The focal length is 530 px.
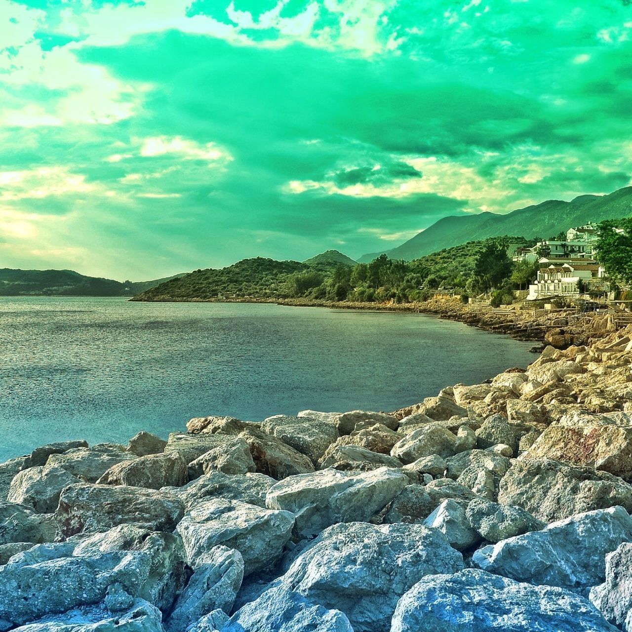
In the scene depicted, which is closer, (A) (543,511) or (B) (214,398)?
(A) (543,511)

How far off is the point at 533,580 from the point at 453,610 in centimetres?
108

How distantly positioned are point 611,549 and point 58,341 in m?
54.7

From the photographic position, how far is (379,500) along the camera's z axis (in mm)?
5496

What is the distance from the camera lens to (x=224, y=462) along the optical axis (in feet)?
23.5

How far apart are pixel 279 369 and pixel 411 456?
23566mm

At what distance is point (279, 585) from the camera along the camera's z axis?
4062mm

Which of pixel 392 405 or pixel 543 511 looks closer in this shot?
pixel 543 511

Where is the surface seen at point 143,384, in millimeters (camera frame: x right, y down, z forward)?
(-8659, 3431, 26719)

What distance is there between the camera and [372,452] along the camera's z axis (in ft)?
26.3

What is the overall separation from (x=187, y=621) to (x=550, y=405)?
965cm

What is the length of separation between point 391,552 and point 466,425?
5.41m

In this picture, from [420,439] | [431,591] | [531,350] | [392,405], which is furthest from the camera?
[531,350]

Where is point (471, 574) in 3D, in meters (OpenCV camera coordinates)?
(1.12, 1.85, 3.81)

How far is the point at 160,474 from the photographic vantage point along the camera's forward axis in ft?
22.4

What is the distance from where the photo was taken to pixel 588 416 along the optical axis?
29.1 feet

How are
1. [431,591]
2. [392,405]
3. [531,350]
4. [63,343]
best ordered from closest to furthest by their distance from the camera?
[431,591] → [392,405] → [531,350] → [63,343]

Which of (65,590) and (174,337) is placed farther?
(174,337)

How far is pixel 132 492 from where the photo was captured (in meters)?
5.57

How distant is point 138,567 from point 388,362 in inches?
1209

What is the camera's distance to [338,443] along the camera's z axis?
9227 millimetres

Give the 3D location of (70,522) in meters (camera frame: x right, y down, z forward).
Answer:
(-2.43, 2.04, 5.26)

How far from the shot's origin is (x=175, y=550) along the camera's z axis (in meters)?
4.46
